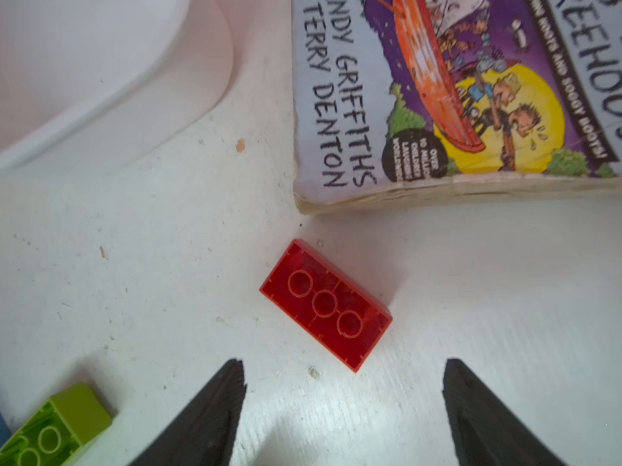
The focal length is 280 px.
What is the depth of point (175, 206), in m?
0.18
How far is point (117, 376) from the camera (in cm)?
17.4
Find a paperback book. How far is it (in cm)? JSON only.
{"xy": [496, 74], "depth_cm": 14.1}
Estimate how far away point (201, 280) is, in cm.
17.4
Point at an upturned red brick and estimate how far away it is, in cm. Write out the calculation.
Position in the image: (325, 304)
Endpoints: (276, 265), (376, 344)
Size in pixels = sqrt((376 - 276)^2 + (344 - 265)^2) = 127 px
Physical size: about 6.5 cm
Distance from the camera = focal length * physical size / size in pixels = 280 * 6.5 / 127 = 14.3 cm
